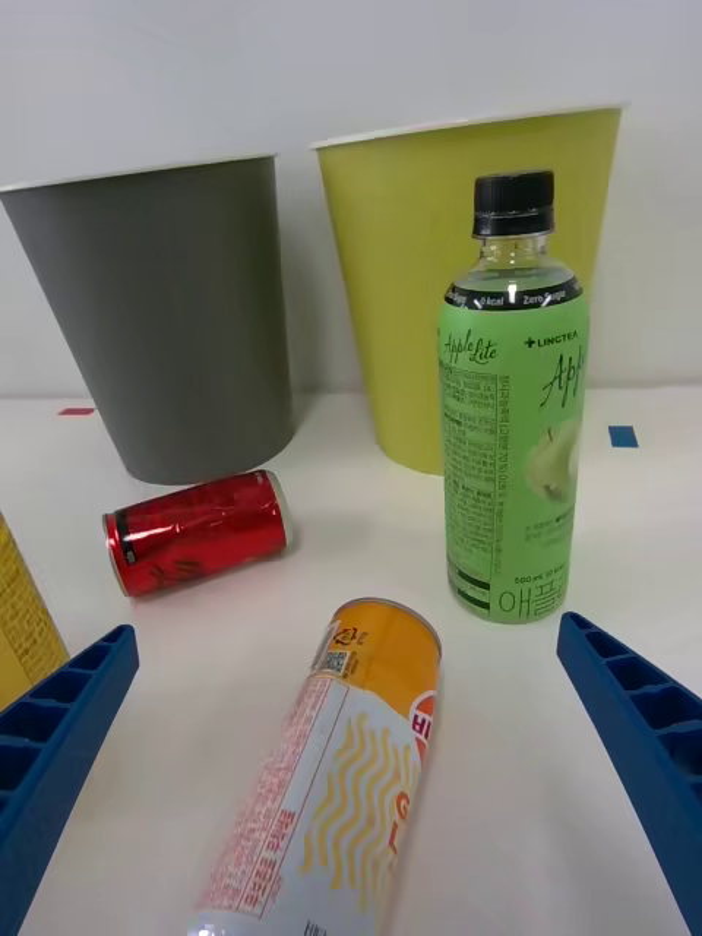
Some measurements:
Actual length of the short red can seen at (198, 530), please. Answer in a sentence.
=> Taking its longest dimension, the short red can seen at (198, 530) measures about 0.101 m.
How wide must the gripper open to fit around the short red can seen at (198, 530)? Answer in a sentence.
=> From the image, the width of the short red can seen at (198, 530) is estimated at 0.055 m.
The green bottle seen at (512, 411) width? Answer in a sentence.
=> The green bottle seen at (512, 411) has a width of 0.060 m.
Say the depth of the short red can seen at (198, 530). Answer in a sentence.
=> Along the camera's viewing axis, the short red can seen at (198, 530) is 0.331 m out.
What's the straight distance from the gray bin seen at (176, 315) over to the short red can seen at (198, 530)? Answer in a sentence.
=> A straight line from the gray bin to the short red can seen at (198, 530) would be 0.161 m long.
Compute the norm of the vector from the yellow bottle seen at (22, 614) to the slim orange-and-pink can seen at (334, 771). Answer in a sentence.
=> The distance from the yellow bottle seen at (22, 614) to the slim orange-and-pink can seen at (334, 771) is 0.128 m.
